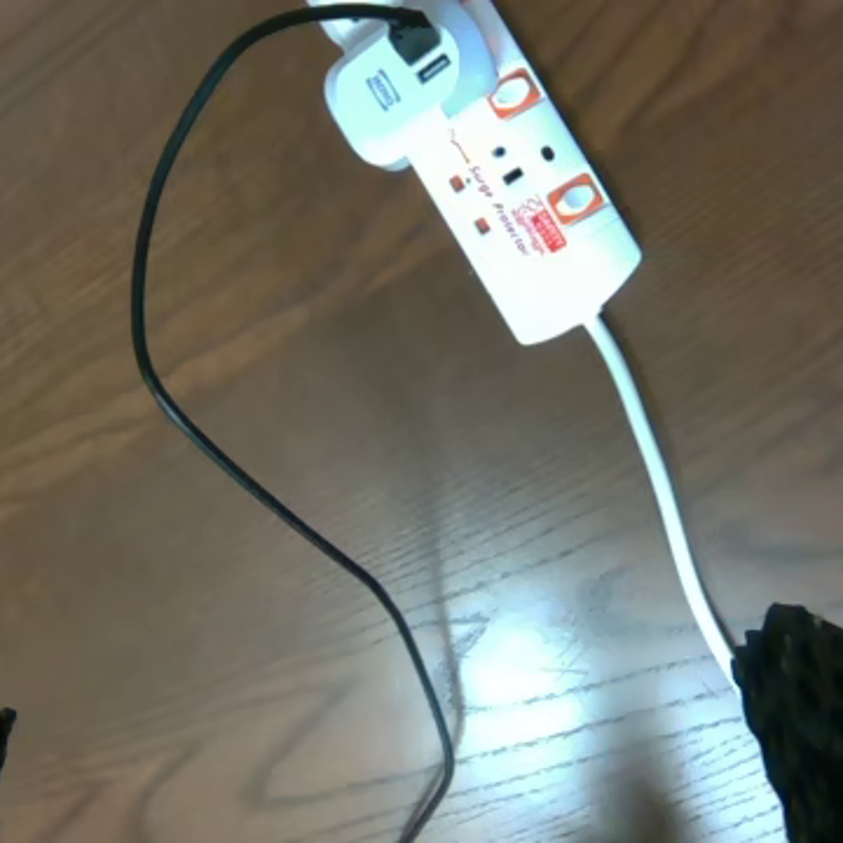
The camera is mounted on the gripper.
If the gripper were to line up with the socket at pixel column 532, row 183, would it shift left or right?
Right.
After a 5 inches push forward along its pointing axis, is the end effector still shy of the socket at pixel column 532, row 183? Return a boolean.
True
